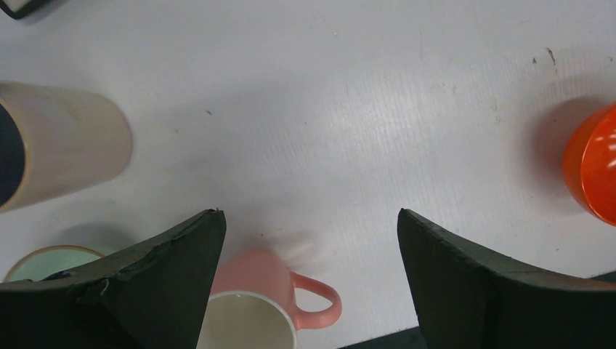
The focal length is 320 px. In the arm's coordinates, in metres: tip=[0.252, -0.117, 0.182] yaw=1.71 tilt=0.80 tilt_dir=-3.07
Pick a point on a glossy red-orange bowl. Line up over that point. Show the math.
Glossy red-orange bowl: pixel (599, 176)
Going straight down, the gripper lands at: (299, 184)
Gap right in the picture ≈ 0.273 m
Gap up in the picture ≈ 0.011 m
Picture right, in the arm's axes = (cos(yaw), sin(yaw)) = (cos(1.71), sin(1.71)) = (-0.139, 0.990)
Picture up, in the arm's axes = (-sin(yaw), cos(yaw)) = (-0.990, -0.139)
Move = gap right × picture right + gap up × picture up = 0.273 × (-0.139, 0.990) + 0.011 × (-0.990, -0.139) = (-0.049, 0.269) m
Goal = tip + move = (0.252, -0.117) + (-0.049, 0.269) = (0.203, 0.152) m
Distance to move = √((-0.049)² + 0.269²) = 0.273 m
Lined up before the move (within 0.02 m)? 0.273 ≥ 0.02, so no
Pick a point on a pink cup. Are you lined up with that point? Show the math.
Pink cup: pixel (255, 316)
Going straight down, the gripper lands at: (299, 184)
Gap right in the picture ≈ -0.035 m
Gap up in the picture ≈ -0.094 m
Picture right, in the arm's axes = (cos(yaw), sin(yaw)) = (cos(1.71), sin(1.71)) = (-0.139, 0.990)
Picture up, in the arm's axes = (-sin(yaw), cos(yaw)) = (-0.990, -0.139)
Move = gap right × picture right + gap up × picture up = -0.035 × (-0.139, 0.990) + (-0.094) × (-0.990, -0.139) = (0.098, -0.022) m
Goal = tip + move = (0.252, -0.117) + (0.098, -0.022) = (0.350, -0.139) m
Distance to move = √(0.098² + (-0.022)²) = 0.100 m
Lined up (within 0.02 m)? 0.100 ≥ 0.02, so no
